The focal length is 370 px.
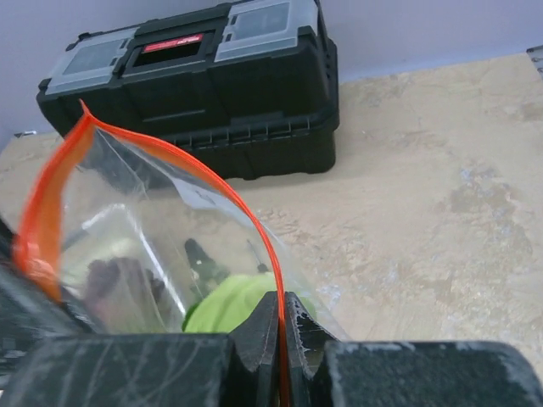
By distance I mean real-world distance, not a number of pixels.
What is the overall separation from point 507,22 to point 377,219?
0.420 meters

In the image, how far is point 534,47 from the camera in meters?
0.624

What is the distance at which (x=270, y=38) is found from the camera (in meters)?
0.445

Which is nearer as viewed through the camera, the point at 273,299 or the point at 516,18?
the point at 273,299

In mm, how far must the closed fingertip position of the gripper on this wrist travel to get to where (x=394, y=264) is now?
344

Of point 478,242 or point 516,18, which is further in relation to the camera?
point 516,18

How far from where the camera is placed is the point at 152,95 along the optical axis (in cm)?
48.1

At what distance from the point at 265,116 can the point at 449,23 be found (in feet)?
1.251

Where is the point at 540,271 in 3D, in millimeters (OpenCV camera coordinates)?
(305, 77, 399)

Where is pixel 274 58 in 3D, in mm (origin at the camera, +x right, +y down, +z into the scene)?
(4, -167, 424)

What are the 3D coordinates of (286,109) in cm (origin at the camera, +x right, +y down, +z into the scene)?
(1.9, -11.9, 47.2)

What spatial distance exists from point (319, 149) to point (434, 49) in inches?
12.79

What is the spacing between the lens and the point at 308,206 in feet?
1.779

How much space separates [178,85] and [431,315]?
0.408 m

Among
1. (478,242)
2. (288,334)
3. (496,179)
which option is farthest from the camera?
(496,179)

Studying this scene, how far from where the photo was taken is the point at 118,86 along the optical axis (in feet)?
1.570

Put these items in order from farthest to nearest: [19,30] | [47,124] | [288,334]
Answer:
[47,124], [19,30], [288,334]

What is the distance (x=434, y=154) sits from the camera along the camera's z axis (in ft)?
1.757

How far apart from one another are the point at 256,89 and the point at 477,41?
1.434ft

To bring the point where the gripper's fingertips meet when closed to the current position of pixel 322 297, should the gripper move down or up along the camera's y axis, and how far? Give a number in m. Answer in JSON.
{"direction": "down", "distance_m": 0.078}

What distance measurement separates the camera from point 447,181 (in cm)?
50.1

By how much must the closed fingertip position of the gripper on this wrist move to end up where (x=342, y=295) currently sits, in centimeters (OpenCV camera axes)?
(8.3, 7.5, 30.2)

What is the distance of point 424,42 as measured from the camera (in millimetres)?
637

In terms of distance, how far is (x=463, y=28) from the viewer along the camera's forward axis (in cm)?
61.1

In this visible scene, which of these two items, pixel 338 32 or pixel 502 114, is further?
pixel 338 32

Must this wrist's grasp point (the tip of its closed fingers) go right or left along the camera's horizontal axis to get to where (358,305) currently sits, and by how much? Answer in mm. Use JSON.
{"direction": "right", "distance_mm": 101}

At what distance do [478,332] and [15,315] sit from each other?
0.416 m
